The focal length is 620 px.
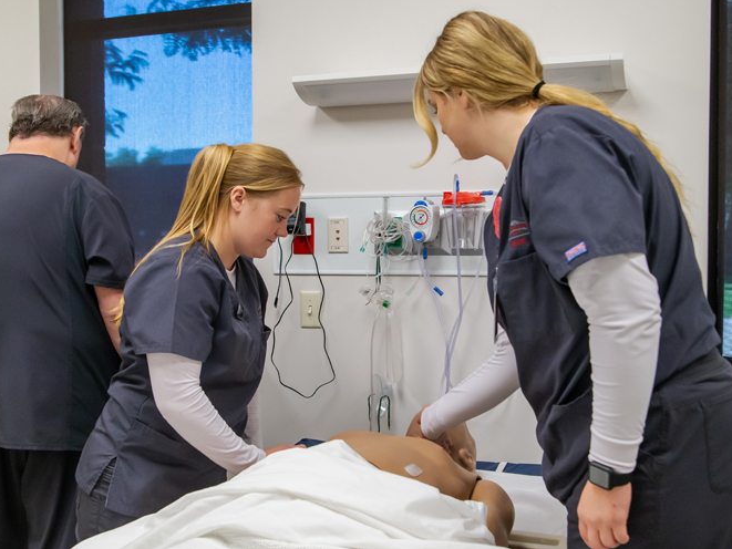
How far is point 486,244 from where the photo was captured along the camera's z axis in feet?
3.90

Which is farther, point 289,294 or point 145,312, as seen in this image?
point 289,294

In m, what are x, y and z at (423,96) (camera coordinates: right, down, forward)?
(0.10, -0.32, 1.11)

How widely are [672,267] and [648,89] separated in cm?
116

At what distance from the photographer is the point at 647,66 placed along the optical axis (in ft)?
5.90

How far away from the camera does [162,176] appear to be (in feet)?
8.47

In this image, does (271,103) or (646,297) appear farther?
(271,103)

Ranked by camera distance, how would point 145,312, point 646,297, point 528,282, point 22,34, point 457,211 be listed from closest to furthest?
1. point 646,297
2. point 528,282
3. point 145,312
4. point 457,211
5. point 22,34

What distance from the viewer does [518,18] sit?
191 cm

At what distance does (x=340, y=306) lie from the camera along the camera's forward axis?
211 centimetres

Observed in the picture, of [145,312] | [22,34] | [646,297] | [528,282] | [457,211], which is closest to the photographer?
[646,297]

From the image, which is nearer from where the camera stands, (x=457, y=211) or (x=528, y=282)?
(x=528, y=282)

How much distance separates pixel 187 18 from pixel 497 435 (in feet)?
6.66

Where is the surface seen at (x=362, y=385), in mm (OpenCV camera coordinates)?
(-10, 377, 2107)

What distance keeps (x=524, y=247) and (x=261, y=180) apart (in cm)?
67

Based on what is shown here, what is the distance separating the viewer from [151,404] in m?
1.28

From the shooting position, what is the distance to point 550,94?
95 cm

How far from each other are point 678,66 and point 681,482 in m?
1.39

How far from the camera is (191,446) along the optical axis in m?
1.30

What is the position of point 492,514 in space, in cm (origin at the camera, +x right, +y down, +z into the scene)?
(27, 51, 130)

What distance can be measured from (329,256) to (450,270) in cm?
41

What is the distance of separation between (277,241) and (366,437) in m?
0.92

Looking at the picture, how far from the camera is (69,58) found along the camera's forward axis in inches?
104
